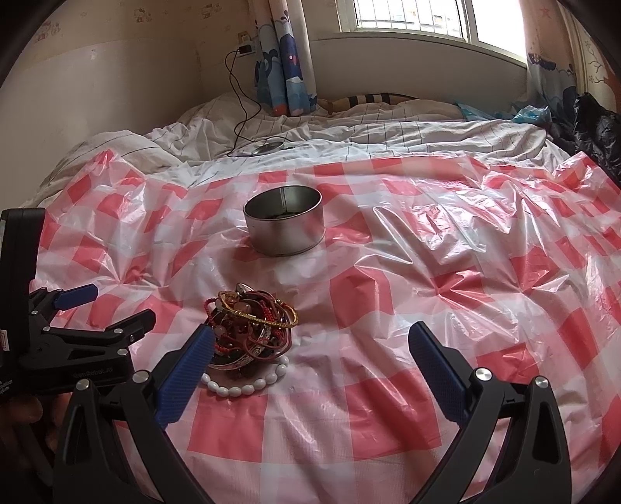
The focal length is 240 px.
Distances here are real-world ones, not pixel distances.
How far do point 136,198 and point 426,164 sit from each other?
56.9 cm

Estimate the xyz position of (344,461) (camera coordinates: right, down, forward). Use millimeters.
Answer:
(19, 117, 101)

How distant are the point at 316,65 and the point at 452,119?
25.49 inches

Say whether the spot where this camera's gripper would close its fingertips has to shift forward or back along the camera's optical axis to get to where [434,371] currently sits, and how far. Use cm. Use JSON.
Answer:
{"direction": "back", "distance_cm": 4.9}

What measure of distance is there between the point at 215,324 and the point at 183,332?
47mm

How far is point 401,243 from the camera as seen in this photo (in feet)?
0.817

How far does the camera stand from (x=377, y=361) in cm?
14.9

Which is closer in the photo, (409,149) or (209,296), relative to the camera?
(209,296)

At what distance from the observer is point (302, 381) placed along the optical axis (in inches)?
6.21

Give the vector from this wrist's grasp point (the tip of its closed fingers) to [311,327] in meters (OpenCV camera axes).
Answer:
(-0.002, 0.021, 0.071)

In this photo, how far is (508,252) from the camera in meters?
0.214

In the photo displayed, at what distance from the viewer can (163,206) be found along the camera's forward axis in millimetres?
390

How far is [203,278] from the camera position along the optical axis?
258 mm

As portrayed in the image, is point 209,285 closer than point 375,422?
No

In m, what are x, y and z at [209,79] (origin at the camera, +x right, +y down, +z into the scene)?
(-0.551, -0.966, 0.915)

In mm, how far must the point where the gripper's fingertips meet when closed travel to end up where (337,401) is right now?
60

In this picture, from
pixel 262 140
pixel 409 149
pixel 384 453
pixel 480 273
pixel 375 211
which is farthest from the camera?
pixel 262 140

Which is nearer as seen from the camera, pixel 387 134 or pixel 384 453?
pixel 384 453

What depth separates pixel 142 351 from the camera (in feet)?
0.561

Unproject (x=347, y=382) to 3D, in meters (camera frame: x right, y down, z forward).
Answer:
(0.024, 0.084, 0.146)

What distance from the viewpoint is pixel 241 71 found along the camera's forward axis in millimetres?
863

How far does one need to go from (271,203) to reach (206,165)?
0.475 metres

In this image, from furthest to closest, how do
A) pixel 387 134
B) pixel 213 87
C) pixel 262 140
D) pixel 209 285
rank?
pixel 213 87 > pixel 262 140 > pixel 387 134 > pixel 209 285

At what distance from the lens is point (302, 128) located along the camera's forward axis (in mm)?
753

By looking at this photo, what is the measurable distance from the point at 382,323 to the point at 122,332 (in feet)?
0.611

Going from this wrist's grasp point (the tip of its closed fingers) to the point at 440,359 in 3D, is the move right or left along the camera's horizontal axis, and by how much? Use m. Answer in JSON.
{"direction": "right", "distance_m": 0.049}

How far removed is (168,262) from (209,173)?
363 mm
